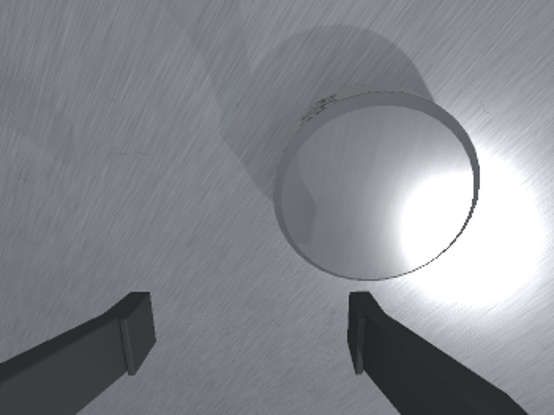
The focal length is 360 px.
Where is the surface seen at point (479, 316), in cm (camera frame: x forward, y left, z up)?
(20.7, -12.3, -6.7)

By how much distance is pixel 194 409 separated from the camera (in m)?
0.271

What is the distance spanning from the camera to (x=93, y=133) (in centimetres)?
18.3

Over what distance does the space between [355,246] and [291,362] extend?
0.411ft

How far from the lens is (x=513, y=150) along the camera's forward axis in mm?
165

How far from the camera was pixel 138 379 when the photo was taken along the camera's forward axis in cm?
26.1

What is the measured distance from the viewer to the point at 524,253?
0.610ft

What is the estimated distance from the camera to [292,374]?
24.4 cm

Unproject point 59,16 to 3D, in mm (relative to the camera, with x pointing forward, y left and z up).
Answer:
(162, 92, 80)

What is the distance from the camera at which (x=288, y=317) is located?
22.1 centimetres

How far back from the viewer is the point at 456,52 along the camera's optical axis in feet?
0.495
